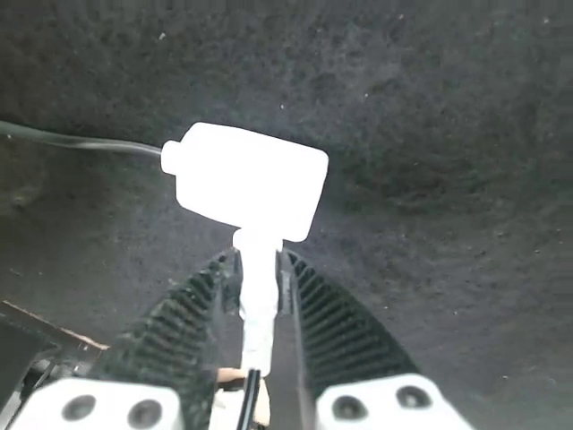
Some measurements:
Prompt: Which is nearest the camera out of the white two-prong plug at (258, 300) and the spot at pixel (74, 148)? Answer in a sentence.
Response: The white two-prong plug at (258, 300) is nearer the lens.

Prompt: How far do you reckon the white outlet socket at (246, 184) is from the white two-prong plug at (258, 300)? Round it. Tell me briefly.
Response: Somewhere around 4cm.

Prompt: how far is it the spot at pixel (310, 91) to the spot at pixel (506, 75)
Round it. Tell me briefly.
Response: About 6cm, straight-line.

